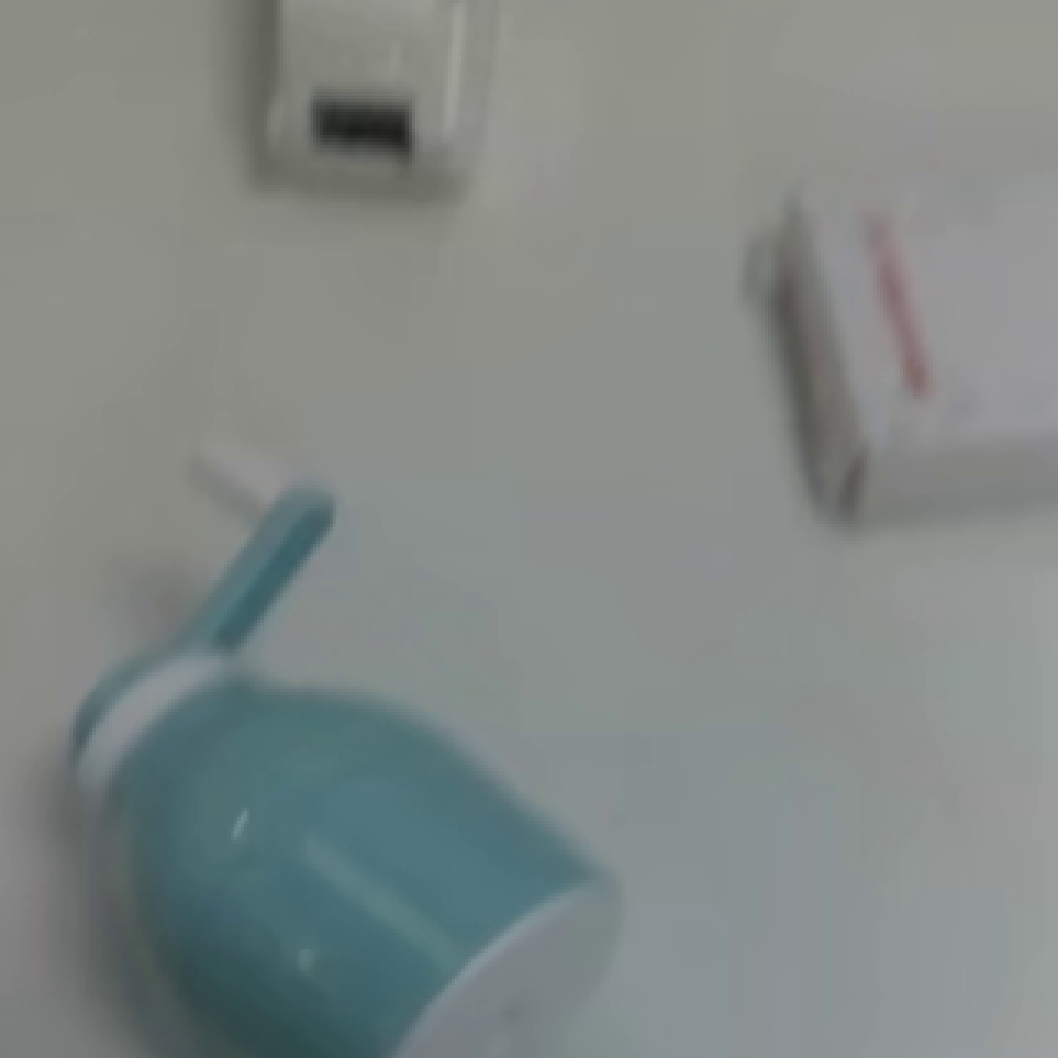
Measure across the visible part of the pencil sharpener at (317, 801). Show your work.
Actual size ~ 5.8 cm
Endpoints: (128, 941), (425, 722)
Size in the image = sqrt((425 - 128)**2 + (941 - 722)**2) = 369 px
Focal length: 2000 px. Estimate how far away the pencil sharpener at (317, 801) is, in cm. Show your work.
Distance = focal length * actual size / size in the image = 2000 * 5.8 / 369 = 31.4 cm
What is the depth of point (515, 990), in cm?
30.9
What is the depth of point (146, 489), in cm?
43.9
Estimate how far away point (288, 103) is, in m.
0.454
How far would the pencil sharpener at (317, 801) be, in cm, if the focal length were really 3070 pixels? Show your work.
Distance = focal length * actual size / size in the image = 3070 * 5.8 / 369 = 48.3 cm
